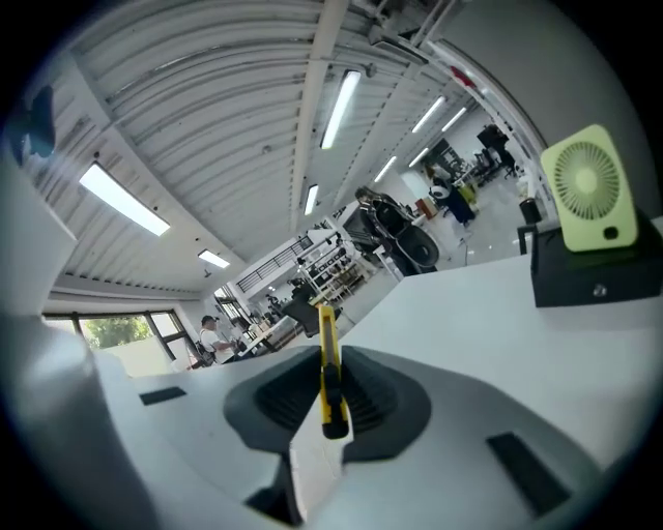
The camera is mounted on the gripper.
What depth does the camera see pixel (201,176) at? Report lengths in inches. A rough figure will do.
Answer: about 59 inches
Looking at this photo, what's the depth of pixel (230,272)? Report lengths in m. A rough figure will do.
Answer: about 4.25 meters
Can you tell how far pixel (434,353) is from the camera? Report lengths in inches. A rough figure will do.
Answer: about 11 inches
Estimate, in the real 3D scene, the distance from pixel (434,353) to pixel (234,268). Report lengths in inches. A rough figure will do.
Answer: about 199 inches
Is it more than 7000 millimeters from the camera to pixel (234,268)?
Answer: nope
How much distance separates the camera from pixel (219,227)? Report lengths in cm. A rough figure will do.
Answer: about 265 centimeters
